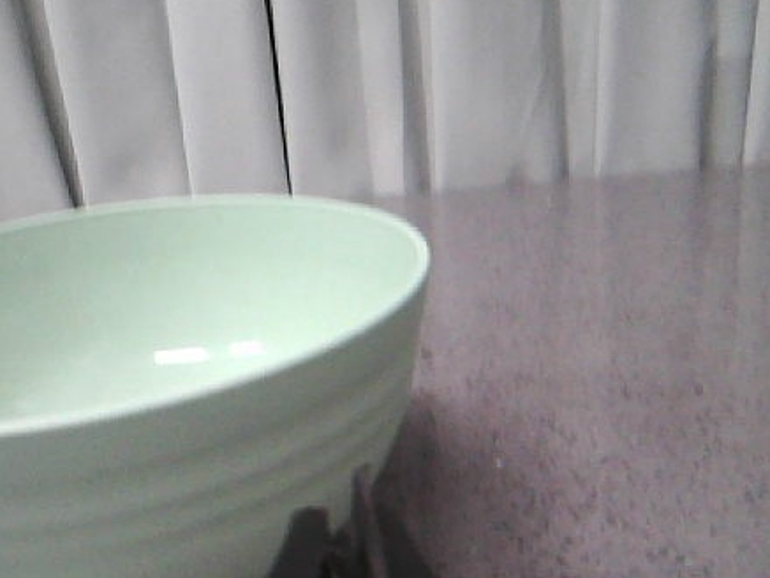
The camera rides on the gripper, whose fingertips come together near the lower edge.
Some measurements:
Question: How far off are the gripper fingertips from the bowl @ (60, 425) (millimetres)? Answer in JSON.
Answer: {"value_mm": 81}

